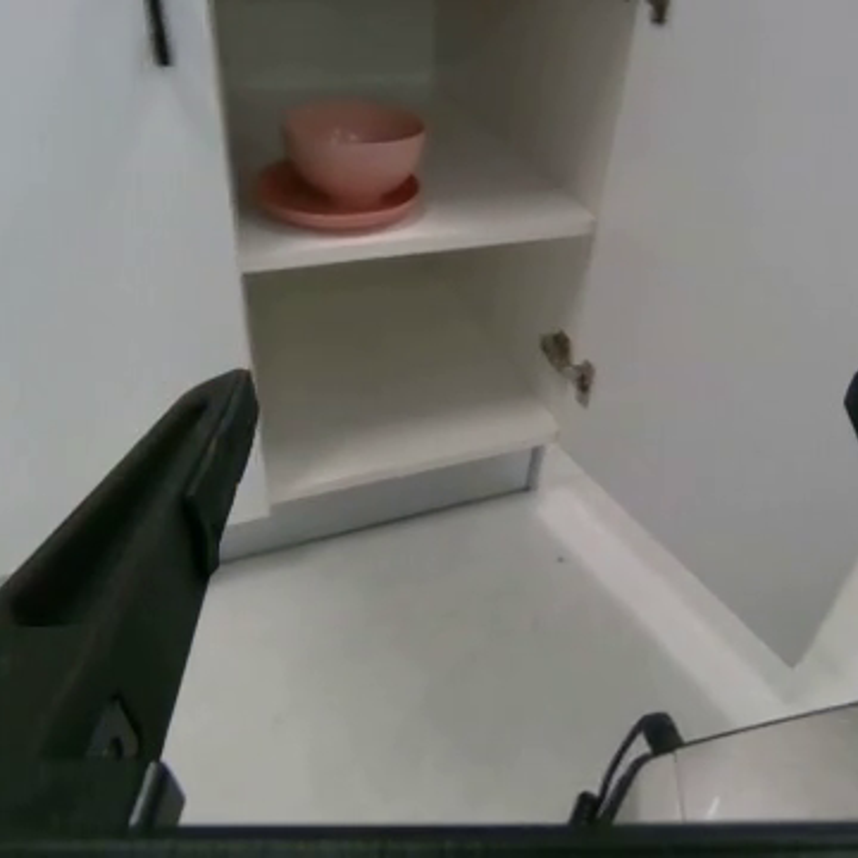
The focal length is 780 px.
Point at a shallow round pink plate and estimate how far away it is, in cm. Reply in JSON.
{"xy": [291, 201], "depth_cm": 74.4}
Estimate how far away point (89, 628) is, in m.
0.078
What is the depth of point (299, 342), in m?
1.039
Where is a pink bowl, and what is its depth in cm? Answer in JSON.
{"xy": [365, 165], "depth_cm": 73.7}
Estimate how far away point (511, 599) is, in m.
0.930
